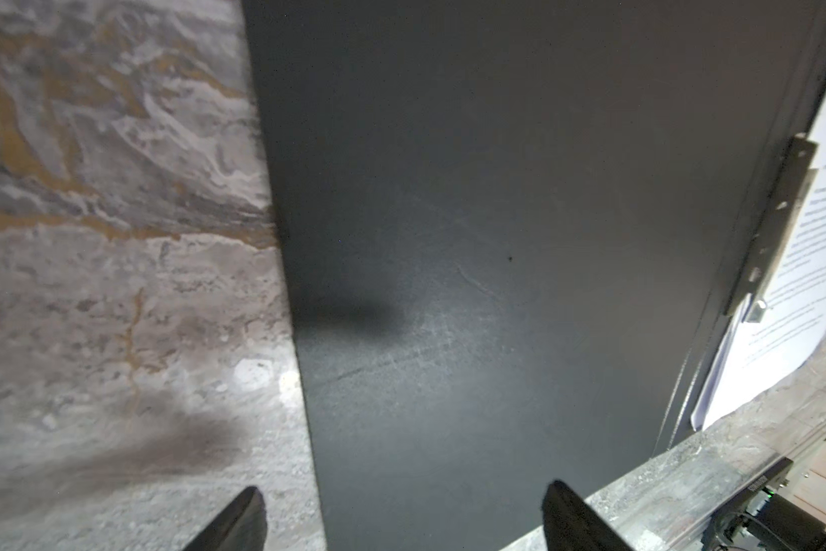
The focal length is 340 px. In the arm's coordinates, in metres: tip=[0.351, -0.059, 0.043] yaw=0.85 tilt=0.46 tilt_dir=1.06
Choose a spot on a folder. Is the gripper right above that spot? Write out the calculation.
Folder: pixel (505, 261)
Where the gripper would land: (361, 430)
Gap right in the image ≈ 0.055 m
Gap up in the image ≈ 0.052 m
Image right, in the arm's axes = (cos(yaw), sin(yaw)) = (cos(0.85), sin(0.85)) = (0.660, 0.751)
Image up, in the arm's axes = (-sin(yaw), cos(yaw)) = (-0.751, 0.660)
Move = gap right × image right + gap up × image up = 0.055 × (0.660, 0.751) + 0.052 × (-0.751, 0.660) = (-0.003, 0.076) m
Goal = tip + move = (0.351, -0.059) + (-0.003, 0.076) = (0.348, 0.017) m
Distance to move = √((-0.003)² + 0.076²) = 0.076 m
Lined up (within 0.02 m)? 0.076 ≥ 0.02, so no
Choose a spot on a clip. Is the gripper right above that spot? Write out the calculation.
Clip: pixel (775, 223)
Where the gripper would land: (361, 430)
Gap right in the image ≈ 0.251 m
Gap up in the image ≈ 0.055 m
Image right, in the arm's axes = (cos(yaw), sin(yaw)) = (cos(0.85), sin(0.85)) = (0.660, 0.751)
Image up, in the arm's axes = (-sin(yaw), cos(yaw)) = (-0.751, 0.660)
Move = gap right × image right + gap up × image up = 0.251 × (0.660, 0.751) + 0.055 × (-0.751, 0.660) = (0.124, 0.225) m
Goal = tip + move = (0.351, -0.059) + (0.124, 0.225) = (0.475, 0.166) m
Distance to move = √(0.124² + 0.225²) = 0.257 m
Lined up (within 0.02 m)? 0.257 ≥ 0.02, so no
